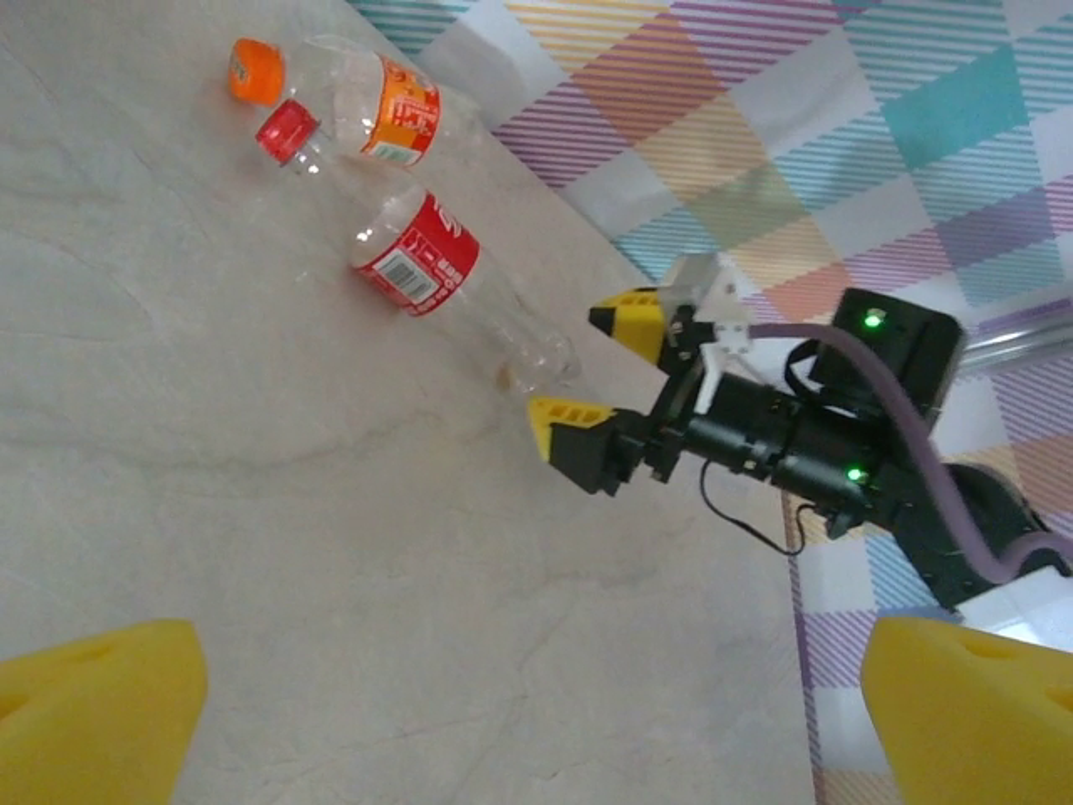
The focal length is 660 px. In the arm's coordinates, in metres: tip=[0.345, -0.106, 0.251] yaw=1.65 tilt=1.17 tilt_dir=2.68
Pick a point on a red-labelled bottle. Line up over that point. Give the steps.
Red-labelled bottle: at (440, 265)
Spot straight below the gripper: (14, 701)
Offset right in the image ≈ 0.121 m
Offset up in the image ≈ 0.224 m
Image right, in the arm's axes = (cos(yaw), sin(yaw)) = (cos(1.65), sin(1.65)) = (-0.079, 0.997)
Image up, in the arm's axes = (-sin(yaw), cos(yaw)) = (-0.997, -0.079)
Move = offset right × image right + offset up × image up = 0.121 × (-0.079, 0.997) + 0.224 × (-0.997, -0.079) = (-0.233, 0.103) m
Goal = tip + move = (0.345, -0.106) + (-0.233, 0.103) = (0.112, -0.003) m
Length of the move = √((-0.233)² + 0.103²) = 0.255 m
Lined up before moving (within 0.02 m)? 0.255 ≥ 0.02, so no
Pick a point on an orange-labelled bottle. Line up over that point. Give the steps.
Orange-labelled bottle: at (383, 111)
Spot straight below the gripper: (14, 701)
Offset right in the image ≈ 0.075 m
Offset up in the image ≈ 0.310 m
Image right, in the arm's axes = (cos(yaw), sin(yaw)) = (cos(1.65), sin(1.65)) = (-0.079, 0.997)
Image up, in the arm's axes = (-sin(yaw), cos(yaw)) = (-0.997, -0.079)
Move = offset right × image right + offset up × image up = 0.075 × (-0.079, 0.997) + 0.310 × (-0.997, -0.079) = (-0.315, 0.050) m
Goal = tip + move = (0.345, -0.106) + (-0.315, 0.050) = (0.030, -0.056) m
Length of the move = √((-0.315)² + 0.050²) = 0.319 m
Lined up before moving (within 0.02 m)? 0.319 ≥ 0.02, so no
